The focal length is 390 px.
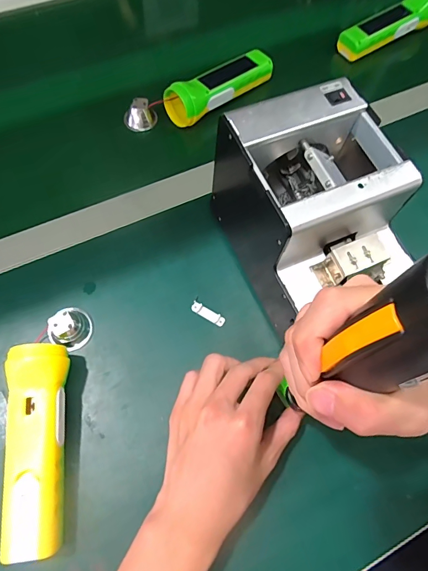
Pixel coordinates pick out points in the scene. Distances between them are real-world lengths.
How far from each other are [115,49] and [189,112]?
0.70 m

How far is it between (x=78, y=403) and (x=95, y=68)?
997mm

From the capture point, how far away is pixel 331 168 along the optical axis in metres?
0.34

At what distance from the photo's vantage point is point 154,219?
0.42 metres

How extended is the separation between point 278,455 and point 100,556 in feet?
0.55

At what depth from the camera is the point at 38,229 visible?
1.419ft

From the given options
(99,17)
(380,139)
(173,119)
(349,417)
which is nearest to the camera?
(349,417)

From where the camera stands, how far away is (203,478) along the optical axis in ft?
0.94

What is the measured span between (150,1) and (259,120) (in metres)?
0.66

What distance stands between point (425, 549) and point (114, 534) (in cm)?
36.9

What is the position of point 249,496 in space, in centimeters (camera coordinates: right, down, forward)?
(2.7, 16.1, 29.6)

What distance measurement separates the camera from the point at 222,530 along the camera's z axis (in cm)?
28.5

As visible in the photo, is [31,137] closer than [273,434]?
No

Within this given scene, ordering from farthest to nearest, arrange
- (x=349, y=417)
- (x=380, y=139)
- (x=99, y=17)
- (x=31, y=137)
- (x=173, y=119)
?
(x=31, y=137)
(x=99, y=17)
(x=173, y=119)
(x=380, y=139)
(x=349, y=417)

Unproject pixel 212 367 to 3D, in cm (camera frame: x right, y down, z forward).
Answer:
(-0.2, 7.1, 33.7)

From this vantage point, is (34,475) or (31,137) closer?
(34,475)

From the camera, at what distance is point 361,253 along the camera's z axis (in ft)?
1.07

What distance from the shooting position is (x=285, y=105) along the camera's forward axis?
33.1cm

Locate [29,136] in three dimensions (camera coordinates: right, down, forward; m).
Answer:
(-0.542, -0.436, 1.138)

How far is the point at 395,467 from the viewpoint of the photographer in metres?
0.36

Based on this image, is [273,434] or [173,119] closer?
[273,434]

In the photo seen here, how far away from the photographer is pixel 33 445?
31.7 centimetres

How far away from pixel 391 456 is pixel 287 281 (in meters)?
0.19
